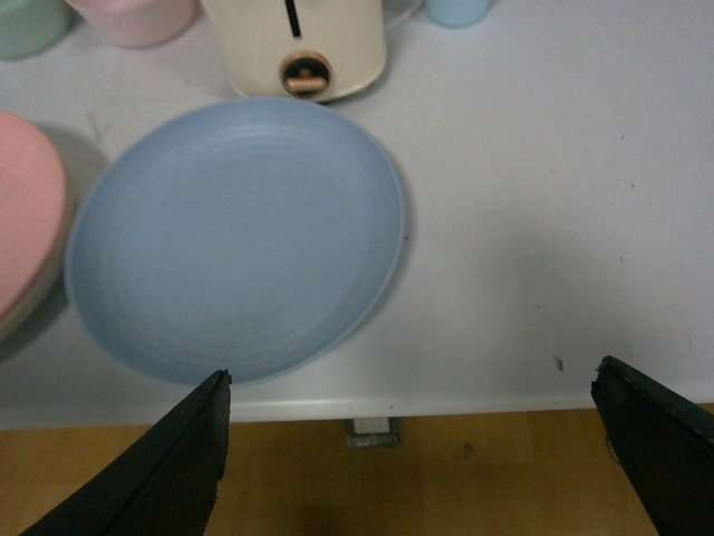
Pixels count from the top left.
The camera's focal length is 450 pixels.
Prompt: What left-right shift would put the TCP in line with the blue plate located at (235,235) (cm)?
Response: left by 9.8 cm

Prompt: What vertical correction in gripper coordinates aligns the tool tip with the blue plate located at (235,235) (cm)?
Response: down by 6.9 cm

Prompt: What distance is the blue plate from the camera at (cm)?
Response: 32.5 cm

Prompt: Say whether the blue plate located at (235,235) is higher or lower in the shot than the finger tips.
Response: higher

